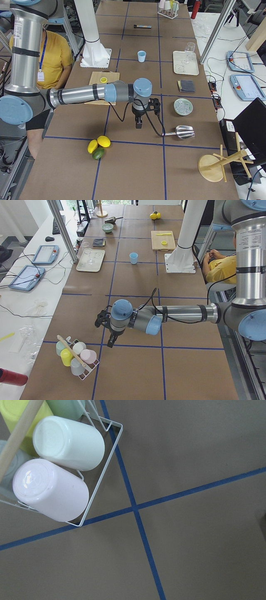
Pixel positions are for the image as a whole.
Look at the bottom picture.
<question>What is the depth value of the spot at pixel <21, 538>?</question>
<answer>0.377 m.</answer>
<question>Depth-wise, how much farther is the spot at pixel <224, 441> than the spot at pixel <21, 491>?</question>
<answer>0.184 m.</answer>
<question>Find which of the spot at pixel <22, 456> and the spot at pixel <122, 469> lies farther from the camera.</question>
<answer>The spot at pixel <122, 469>.</answer>
